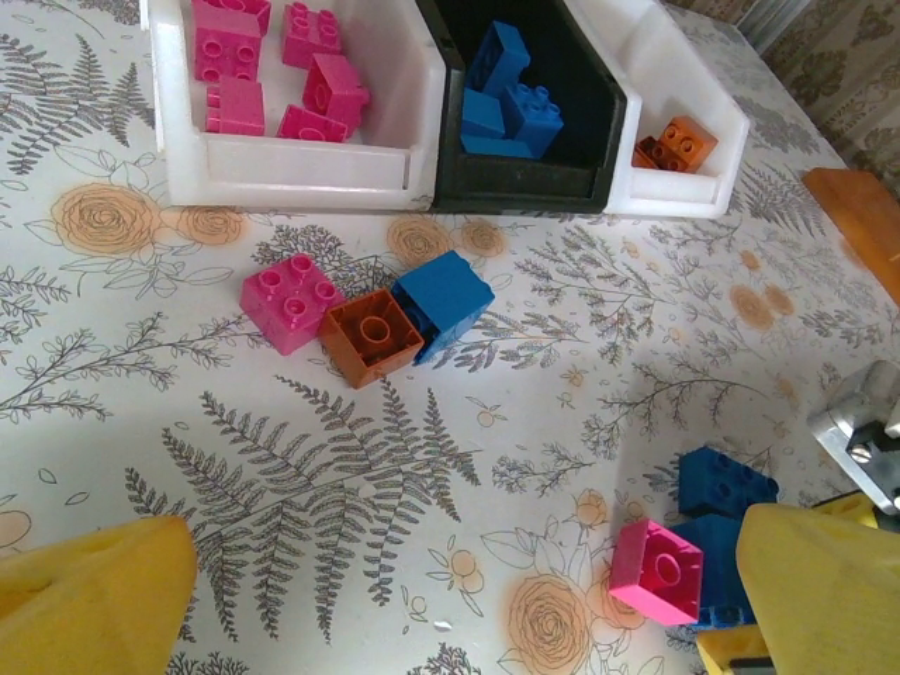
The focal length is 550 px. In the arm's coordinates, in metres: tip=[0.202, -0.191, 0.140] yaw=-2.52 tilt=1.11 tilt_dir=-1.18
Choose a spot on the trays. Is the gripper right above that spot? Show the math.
Trays: at (296, 169)
Going straight down, the gripper lands at: (313, 630)
Offset right in the picture ≈ -0.042 m
Offset up in the picture ≈ 0.174 m
Picture right, in the arm's axes = (cos(yaw), sin(yaw)) = (cos(-2.52), sin(-2.52)) = (-0.813, -0.582)
Picture up, in the arm's axes = (-sin(yaw), cos(yaw)) = (0.582, -0.813)
Move = offset right × picture right + offset up × picture up = -0.042 × (-0.813, -0.582) + 0.174 × (0.582, -0.813) = (0.135, -0.117) m
New position = tip + move = (0.202, -0.191) + (0.135, -0.117) = (0.337, -0.308) m
Distance to move = √(0.135² + (-0.117)²) = 0.179 m
Lined up (within 0.02 m)? 0.179 ≥ 0.02, so no
